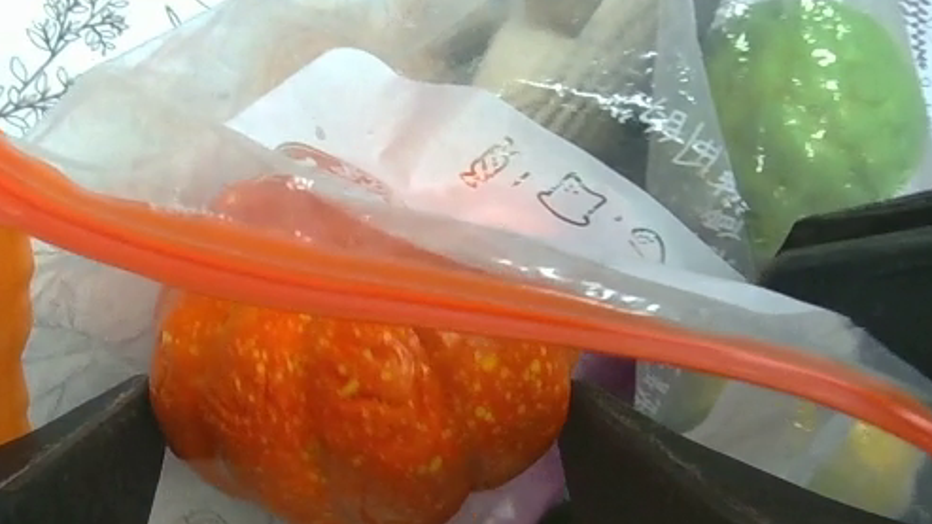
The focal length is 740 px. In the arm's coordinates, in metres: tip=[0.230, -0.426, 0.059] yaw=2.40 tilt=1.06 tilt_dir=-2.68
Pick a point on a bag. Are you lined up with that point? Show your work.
Bag: pixel (392, 148)
Where the gripper would land if lowered vertically: (360, 397)
Error right in the image: about -0.008 m (measured parallel to the ground, though from here the point appears right of the landing spot)
Error up in the image: about 0.044 m
Image right, in the arm's axes = (cos(yaw), sin(yaw)) = (cos(2.40), sin(2.40)) = (-0.737, 0.675)
Image up, in the arm's axes = (-sin(yaw), cos(yaw)) = (-0.675, -0.737)
Move = error right * image right + error up * image up = -0.008 * (-0.737, 0.675) + 0.044 * (-0.675, -0.737) = (-0.024, -0.038) m
Goal = tip + move = (0.230, -0.426) + (-0.024, -0.038) = (0.206, -0.464) m
Distance to move = sqrt((-0.024)^2 + (-0.038)^2) = 0.045 m
Lined up (within 0.02 m)? 0.045 >= 0.02, so no
